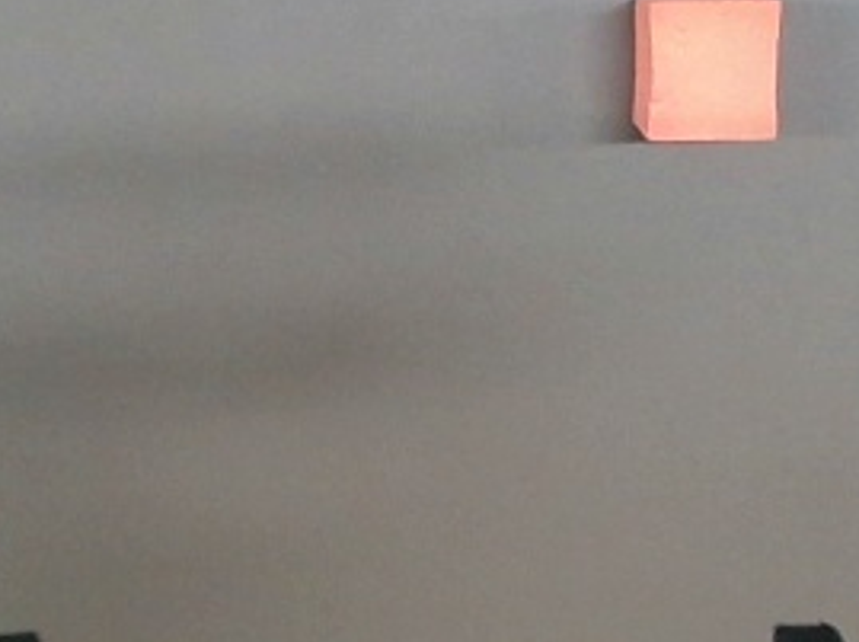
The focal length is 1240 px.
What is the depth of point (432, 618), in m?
0.669
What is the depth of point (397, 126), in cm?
61.4
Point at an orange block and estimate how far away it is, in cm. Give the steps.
Pixel: (700, 46)
Edge pixels: (637, 67), (777, 67)
Size in pixels = 777 - 637 = 140 px
Real size ≈ 6.5 cm
Distance = focal length · real size / size in pixels = 1240 · 6.5 / 140 = 57.6 cm
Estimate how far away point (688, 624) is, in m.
0.666
